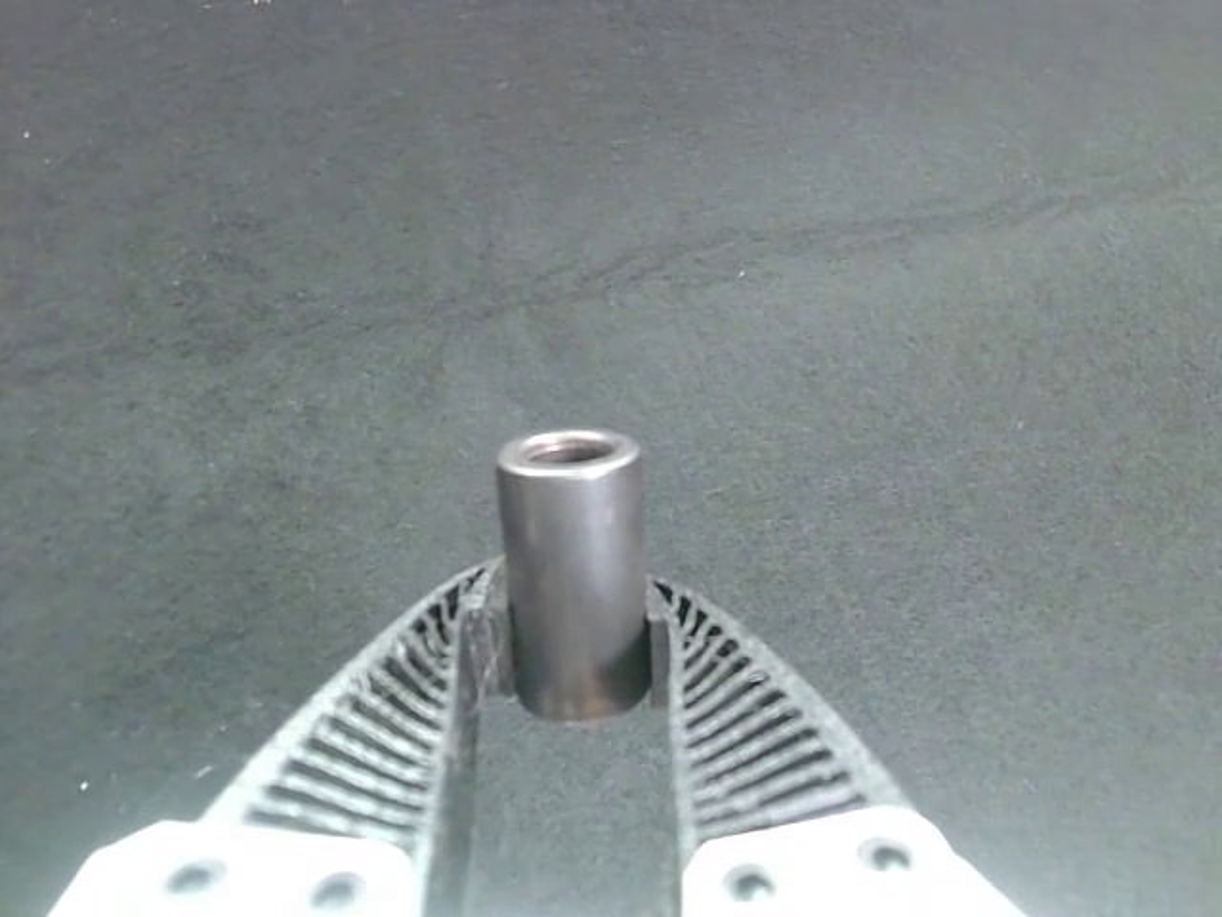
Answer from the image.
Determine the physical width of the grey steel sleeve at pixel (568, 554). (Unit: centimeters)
1.9 centimeters
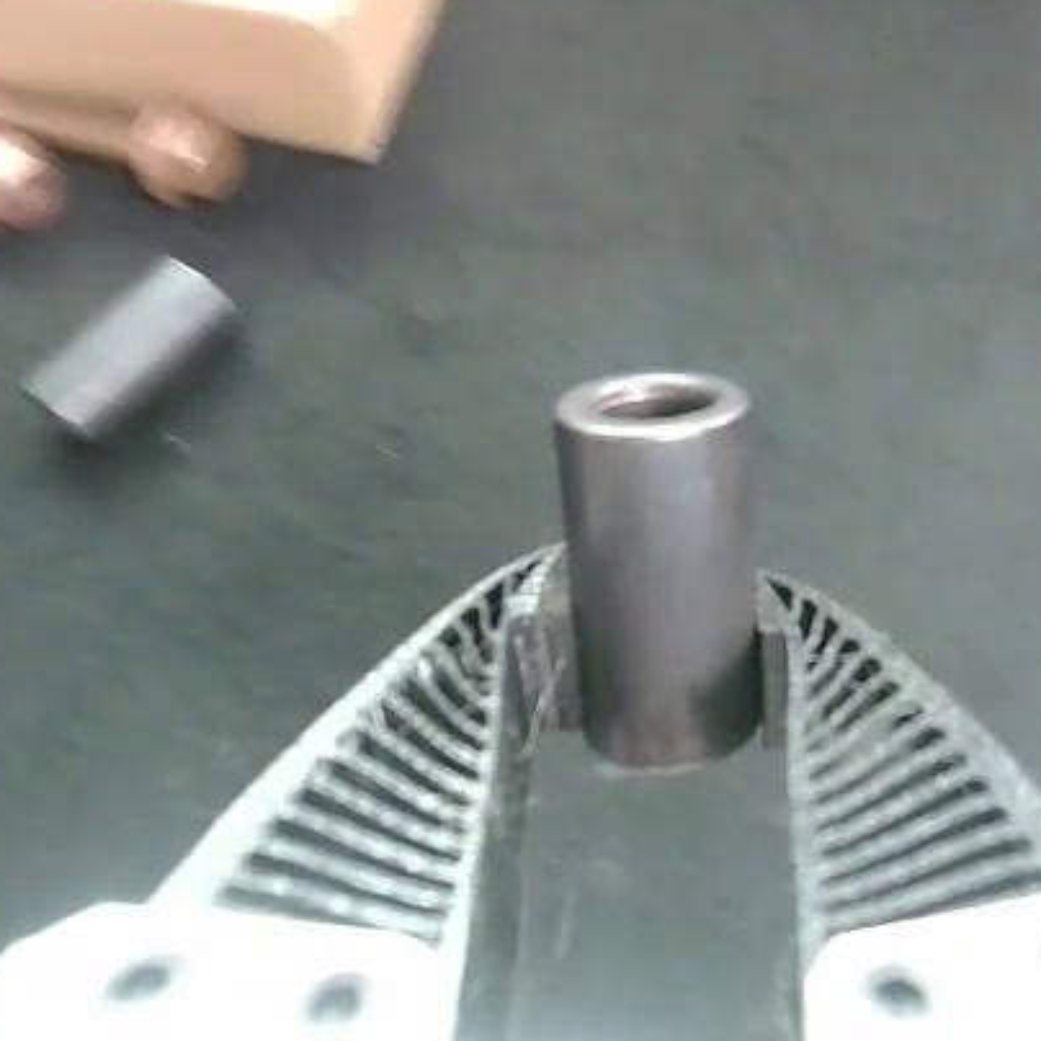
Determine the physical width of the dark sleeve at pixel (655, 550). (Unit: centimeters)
1.8 centimeters
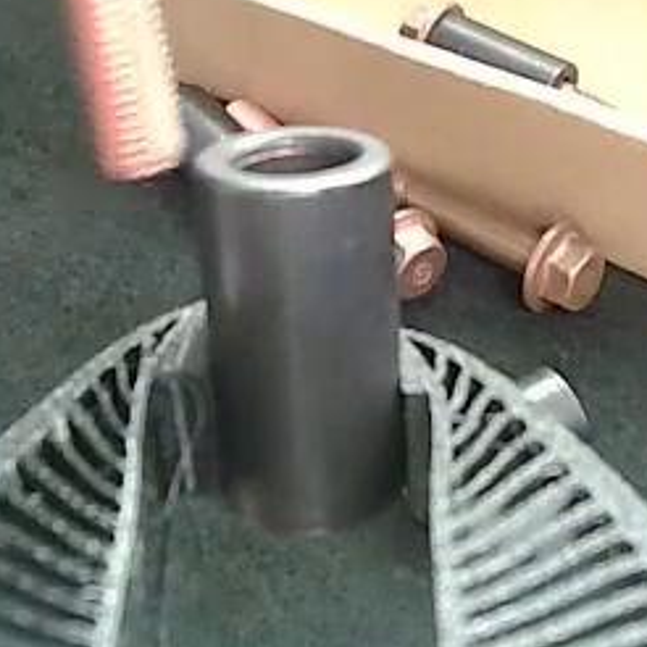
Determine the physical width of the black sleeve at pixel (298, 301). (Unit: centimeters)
1.9 centimeters
